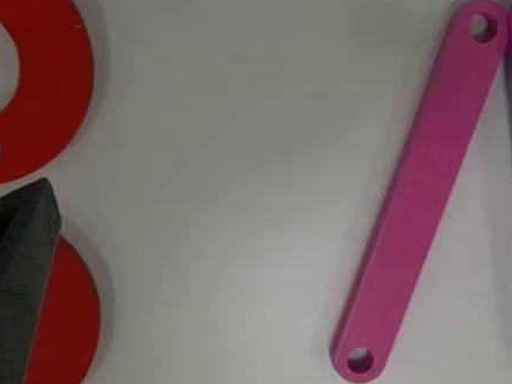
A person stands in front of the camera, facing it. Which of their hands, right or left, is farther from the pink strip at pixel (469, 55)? right
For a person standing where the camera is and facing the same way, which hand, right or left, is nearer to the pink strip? right
